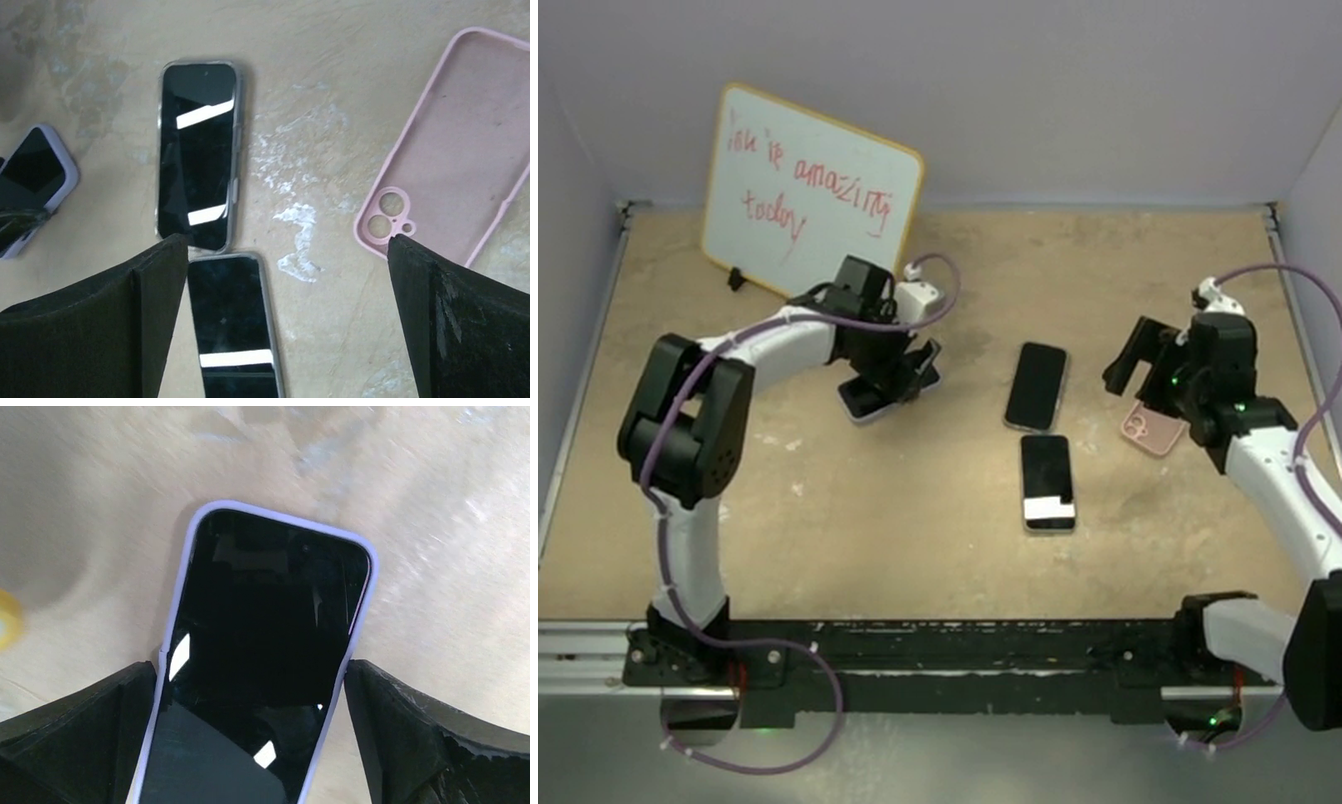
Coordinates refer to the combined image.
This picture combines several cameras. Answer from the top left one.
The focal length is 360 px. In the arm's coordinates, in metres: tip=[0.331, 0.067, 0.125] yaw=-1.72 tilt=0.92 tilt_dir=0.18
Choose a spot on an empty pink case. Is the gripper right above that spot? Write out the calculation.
Empty pink case: pixel (472, 144)
Where the gripper would land: (352, 220)
Offset right in the picture: about 0.076 m
Offset up in the picture: about 0.050 m
Picture right, in the arm's axes = (cos(yaw), sin(yaw)) = (cos(-1.72), sin(-1.72)) = (-0.149, -0.989)
Picture up, in the arm's axes = (-sin(yaw), cos(yaw)) = (0.989, -0.149)
Move = offset right * picture right + offset up * picture up = 0.076 * (-0.149, -0.989) + 0.050 * (0.989, -0.149) = (0.038, -0.083) m
Goal = tip + move = (0.331, 0.067) + (0.038, -0.083) = (0.369, -0.016) m
Length of the move = sqrt(0.038^2 + (-0.083)^2) = 0.091 m
Lined up (within 0.02 m)? 0.091 >= 0.02, so no
